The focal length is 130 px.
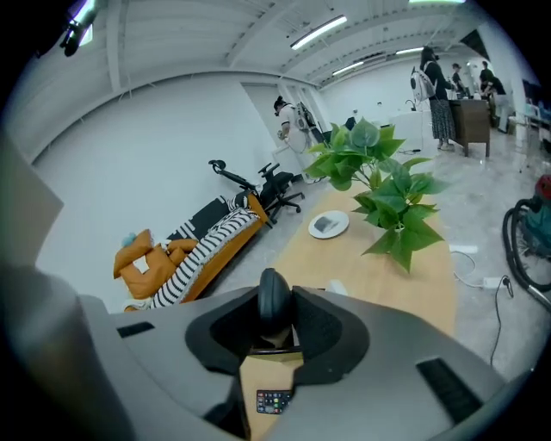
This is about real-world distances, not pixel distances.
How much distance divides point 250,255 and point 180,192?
1.170m

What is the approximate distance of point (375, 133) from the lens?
19.9 cm

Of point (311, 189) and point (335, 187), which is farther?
point (311, 189)

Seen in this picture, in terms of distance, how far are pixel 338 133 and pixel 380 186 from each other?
130 mm

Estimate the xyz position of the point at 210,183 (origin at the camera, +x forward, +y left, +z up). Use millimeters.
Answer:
(1636, 924, 535)

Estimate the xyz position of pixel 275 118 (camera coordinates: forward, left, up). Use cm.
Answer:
(248.5, 5.8, 233.8)

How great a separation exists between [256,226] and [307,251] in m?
1.021

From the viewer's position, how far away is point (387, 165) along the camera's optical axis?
197 millimetres

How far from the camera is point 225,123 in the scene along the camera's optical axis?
171.2 centimetres

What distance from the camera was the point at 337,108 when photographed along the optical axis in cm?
339.7

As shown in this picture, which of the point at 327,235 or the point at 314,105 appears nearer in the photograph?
the point at 327,235

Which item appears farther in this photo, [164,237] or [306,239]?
[164,237]

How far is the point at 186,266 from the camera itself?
3.316 ft

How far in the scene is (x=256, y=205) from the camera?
4.552ft

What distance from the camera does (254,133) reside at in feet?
6.858

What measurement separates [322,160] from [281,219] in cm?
145.3

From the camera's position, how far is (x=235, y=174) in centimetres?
163.6
